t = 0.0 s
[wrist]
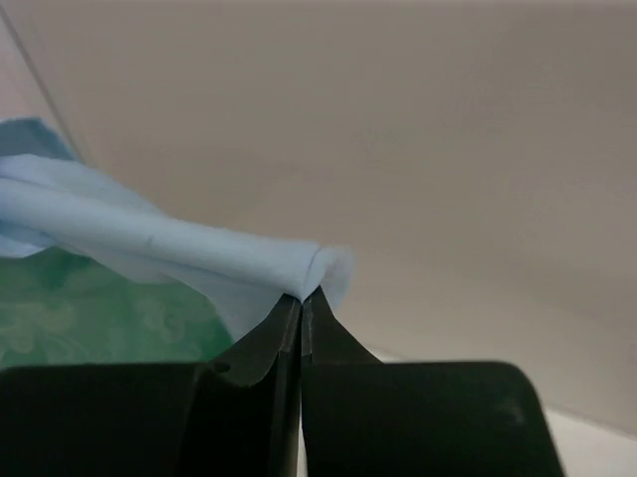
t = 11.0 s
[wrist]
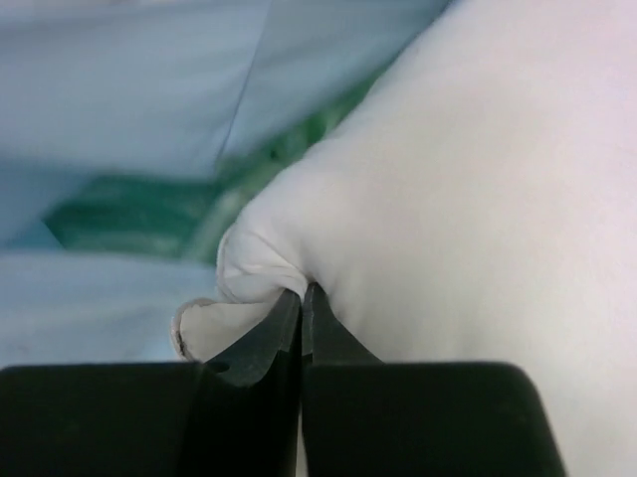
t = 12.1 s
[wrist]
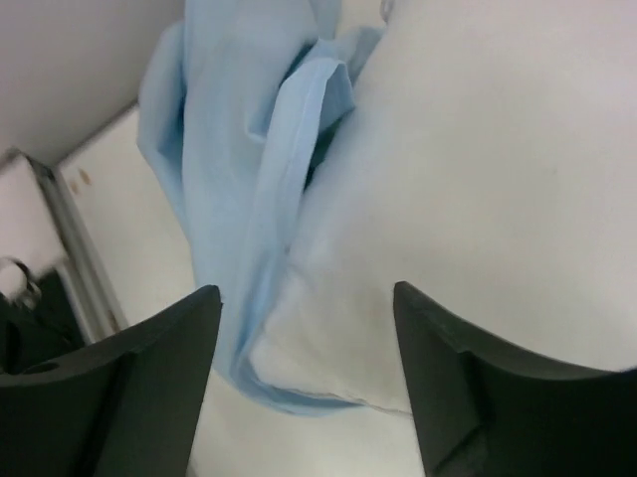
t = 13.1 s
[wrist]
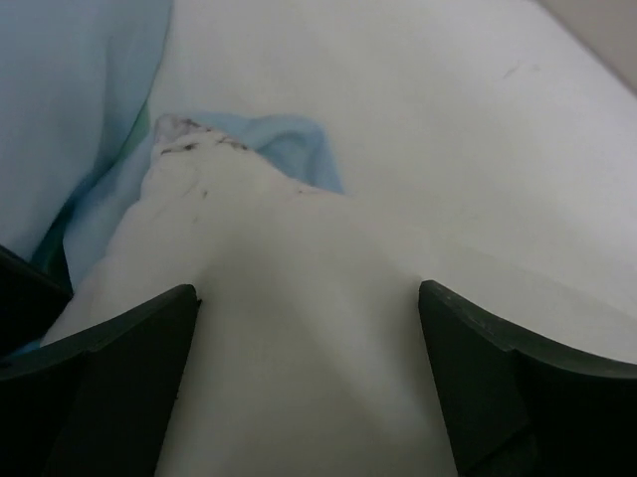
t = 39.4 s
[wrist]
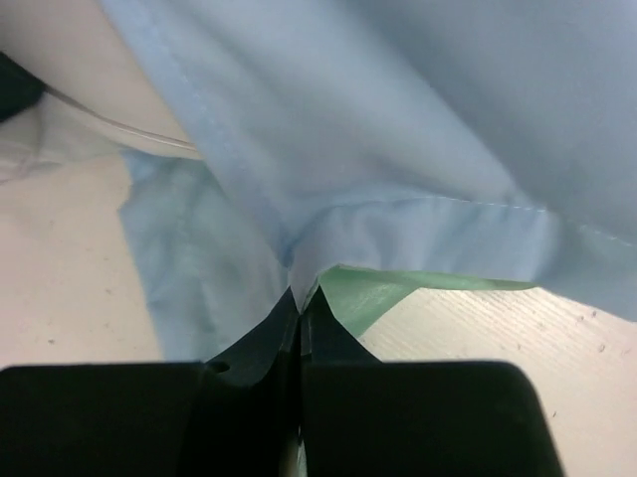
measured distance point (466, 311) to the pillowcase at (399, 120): 11.0 centimetres
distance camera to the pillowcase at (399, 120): 18.0 centimetres
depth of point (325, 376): 3.3 centimetres
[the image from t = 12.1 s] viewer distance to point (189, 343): 11.5 centimetres
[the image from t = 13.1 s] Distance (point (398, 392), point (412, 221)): 19.2 centimetres
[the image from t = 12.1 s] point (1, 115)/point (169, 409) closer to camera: point (169, 409)
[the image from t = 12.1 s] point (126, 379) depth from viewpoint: 7.8 centimetres
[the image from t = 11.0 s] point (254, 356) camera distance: 8.0 centimetres
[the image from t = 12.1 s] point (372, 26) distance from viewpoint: 45.5 centimetres
